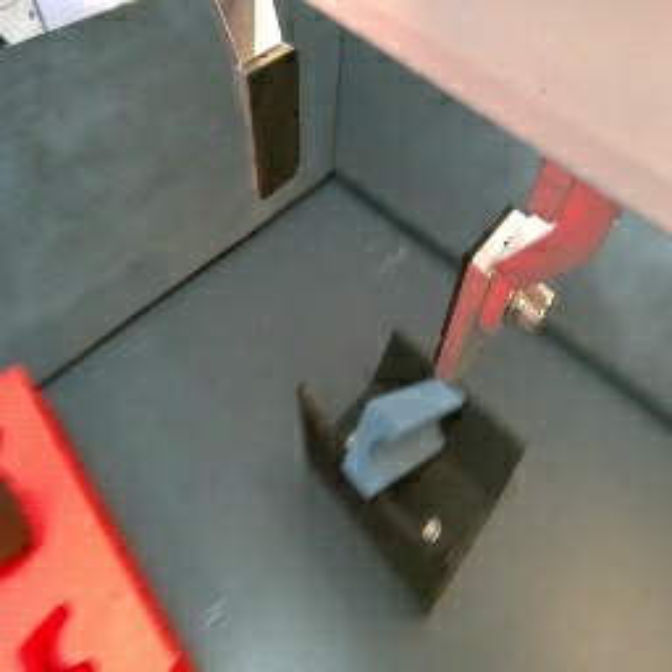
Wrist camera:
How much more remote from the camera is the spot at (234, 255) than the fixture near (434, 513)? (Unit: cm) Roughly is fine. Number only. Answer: 16
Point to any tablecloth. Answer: not found
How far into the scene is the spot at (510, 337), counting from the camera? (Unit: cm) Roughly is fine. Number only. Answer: 38
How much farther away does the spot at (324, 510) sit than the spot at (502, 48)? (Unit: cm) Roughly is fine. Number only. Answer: 24
